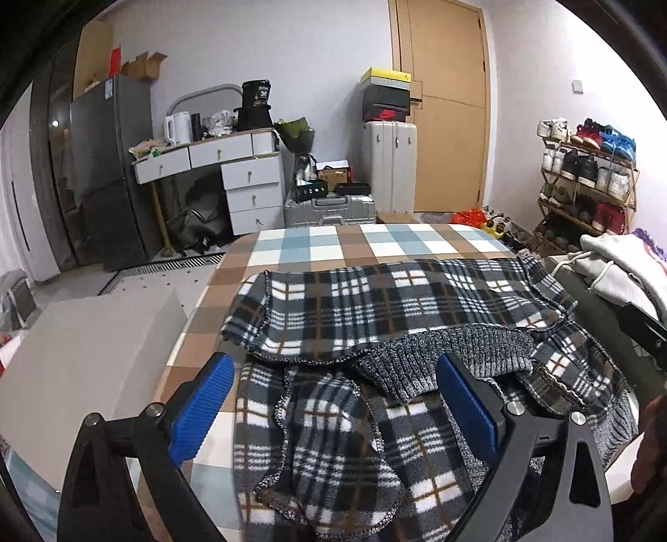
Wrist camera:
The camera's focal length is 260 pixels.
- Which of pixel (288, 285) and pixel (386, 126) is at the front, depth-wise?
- Pixel (288, 285).
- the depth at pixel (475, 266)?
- Approximately 1.1 feet.
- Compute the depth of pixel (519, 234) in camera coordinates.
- Approximately 4.8 feet.
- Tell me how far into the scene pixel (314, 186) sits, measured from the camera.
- Approximately 4.3 feet.
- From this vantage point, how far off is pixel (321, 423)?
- Approximately 0.6 feet.
